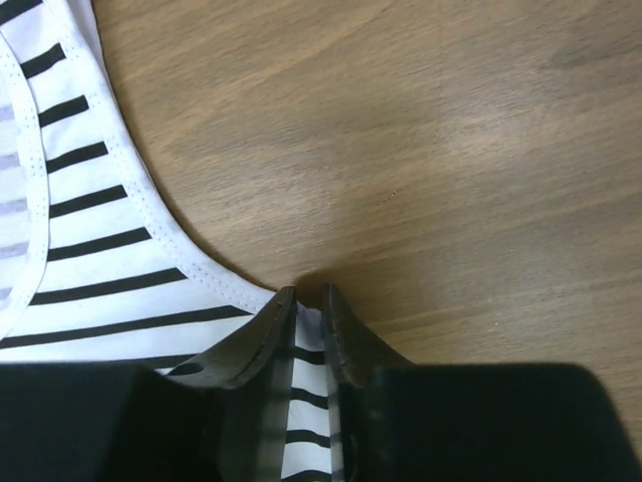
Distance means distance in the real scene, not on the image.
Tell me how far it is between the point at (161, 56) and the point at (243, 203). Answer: 6.2 centimeters
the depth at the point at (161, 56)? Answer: 14.5 centimeters
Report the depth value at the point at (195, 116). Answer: 14.7 centimeters
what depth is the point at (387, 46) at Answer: 13.2 centimeters
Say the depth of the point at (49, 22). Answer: 14.6 centimeters
